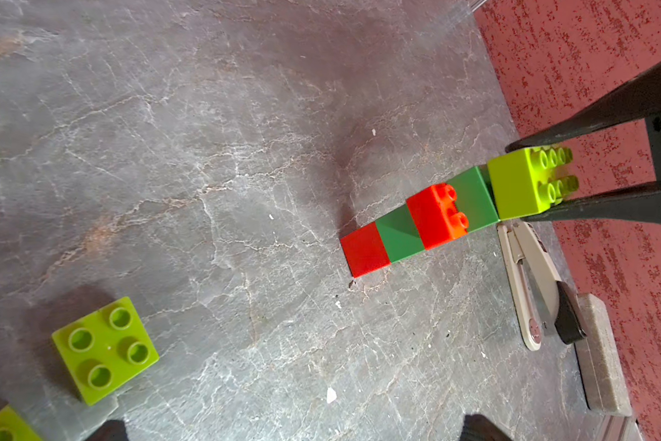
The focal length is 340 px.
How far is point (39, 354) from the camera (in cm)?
14.7
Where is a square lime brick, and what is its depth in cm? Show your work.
Pixel: (104, 346)
Edge pixels: (88, 314), (123, 383)
Apparent size = √((123 - 88)² + (383 - 314)²) = 77 px
Physical size ≈ 3.1 cm
Distance = focal length · physical size / apparent size = 340 · 3.1 / 77 = 13.7 cm
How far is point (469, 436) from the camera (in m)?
0.09
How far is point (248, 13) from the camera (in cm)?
28.5
